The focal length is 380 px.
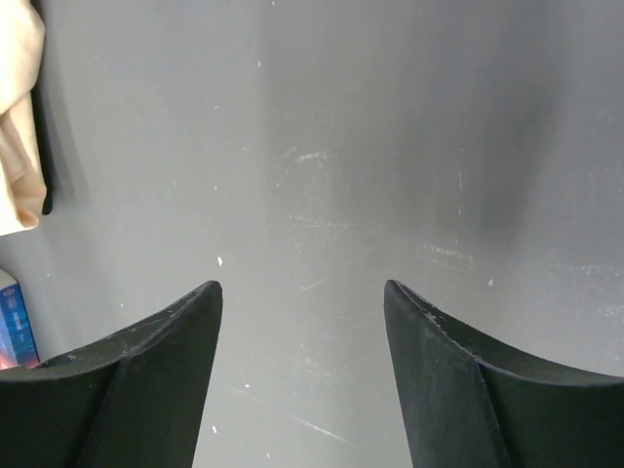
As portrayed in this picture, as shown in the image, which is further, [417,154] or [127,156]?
[127,156]

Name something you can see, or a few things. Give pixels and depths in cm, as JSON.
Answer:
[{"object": "worktop", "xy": [389, 145], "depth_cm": 17.2}]

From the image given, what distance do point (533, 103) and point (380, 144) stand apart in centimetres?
6.2

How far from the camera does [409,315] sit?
113mm

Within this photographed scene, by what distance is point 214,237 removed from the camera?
0.254 m

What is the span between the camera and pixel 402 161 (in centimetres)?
17.1

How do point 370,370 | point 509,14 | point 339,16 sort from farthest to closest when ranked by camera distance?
point 370,370 > point 339,16 > point 509,14

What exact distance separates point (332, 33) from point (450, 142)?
0.070 metres

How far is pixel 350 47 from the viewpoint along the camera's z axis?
16.5cm

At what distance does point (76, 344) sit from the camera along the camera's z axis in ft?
1.465

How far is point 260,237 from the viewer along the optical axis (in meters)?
0.233

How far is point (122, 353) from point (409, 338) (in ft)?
0.253

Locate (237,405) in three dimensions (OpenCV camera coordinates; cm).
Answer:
(-6.1, 13.8, 31.3)

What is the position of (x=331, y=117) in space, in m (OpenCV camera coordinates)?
(0.009, -0.057, 0.182)

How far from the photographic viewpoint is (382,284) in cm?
20.0

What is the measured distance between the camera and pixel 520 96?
0.140m

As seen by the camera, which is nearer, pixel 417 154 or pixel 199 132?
pixel 417 154

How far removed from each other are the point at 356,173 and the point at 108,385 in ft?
0.475
